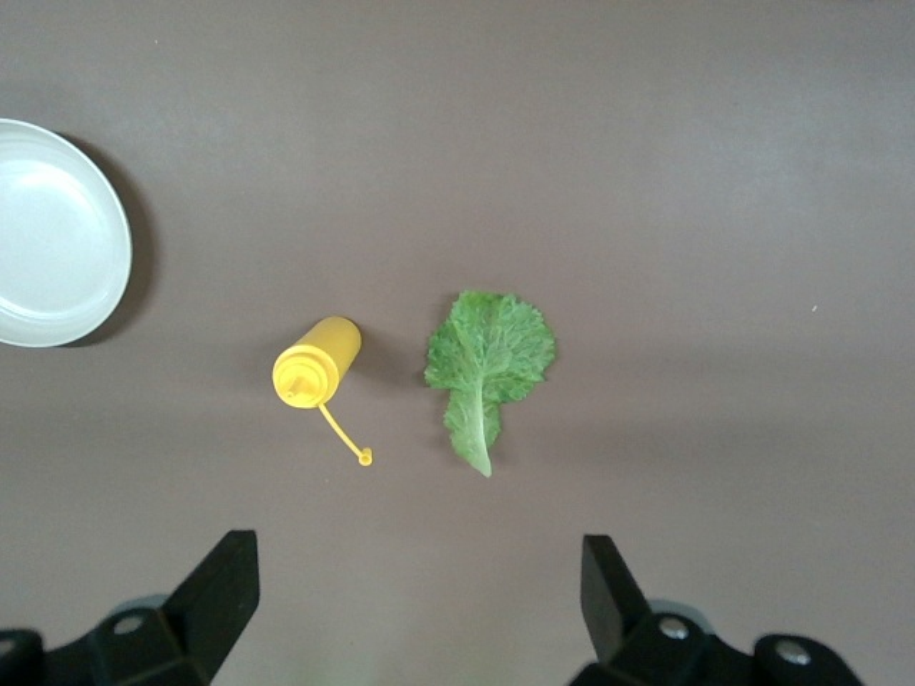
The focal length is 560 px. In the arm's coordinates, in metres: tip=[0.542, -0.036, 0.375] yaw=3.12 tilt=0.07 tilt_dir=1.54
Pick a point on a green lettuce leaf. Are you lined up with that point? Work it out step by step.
Green lettuce leaf: pixel (493, 346)
Where the gripper would land: (446, 334)
Gap right in the image ≈ 0.044 m
Gap up in the image ≈ -0.011 m
Image right, in the arm's axes = (cos(yaw), sin(yaw)) = (cos(3.12), sin(3.12)) = (-1.000, 0.022)
Image up, in the arm's axes = (-sin(yaw), cos(yaw)) = (-0.022, -1.000)
Move = gap right · image right + gap up · image up = 0.044 · (-1.000, 0.022) + (-0.011) · (-0.022, -1.000) = (-0.044, 0.012) m
Target = tip + move = (0.542, -0.036) + (-0.044, 0.012) = (0.498, -0.024) m
Distance to move = √((-0.044)² + 0.012²) = 0.046 m
Lined up (within 0.02 m)? 0.046 ≥ 0.02, so no
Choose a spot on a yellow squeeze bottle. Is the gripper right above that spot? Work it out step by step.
Yellow squeeze bottle: pixel (309, 370)
Where the gripper would land: (446, 334)
Gap right in the image ≈ -0.093 m
Gap up in the image ≈ 0.000 m
Image right, in the arm's axes = (cos(yaw), sin(yaw)) = (cos(3.12), sin(3.12)) = (-1.000, 0.022)
Image up, in the arm's axes = (-sin(yaw), cos(yaw)) = (-0.022, -1.000)
Move = gap right · image right + gap up · image up = -0.093 · (-1.000, 0.022) + 0.000 · (-0.022, -1.000) = (0.093, -0.002) m
Target = tip + move = (0.542, -0.036) + (0.093, -0.002) = (0.635, -0.038) m
Distance to move = √(0.093² + (-0.002)²) = 0.093 m
Lined up (within 0.02 m)? 0.093 ≥ 0.02, so no
